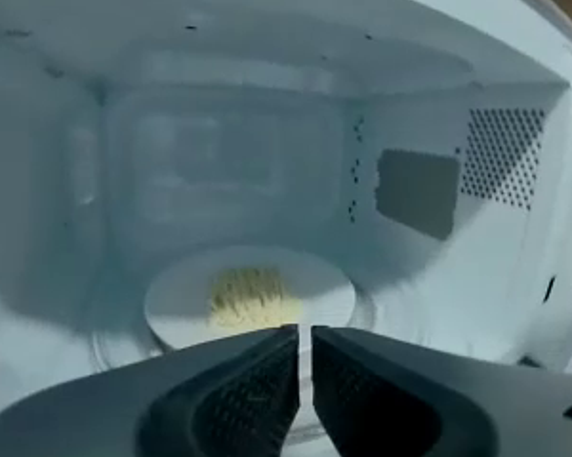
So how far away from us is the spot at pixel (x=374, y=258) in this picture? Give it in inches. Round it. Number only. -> 12
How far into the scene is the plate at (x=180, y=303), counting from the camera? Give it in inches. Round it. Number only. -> 8
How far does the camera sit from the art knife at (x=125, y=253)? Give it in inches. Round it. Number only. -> can't see any art knife
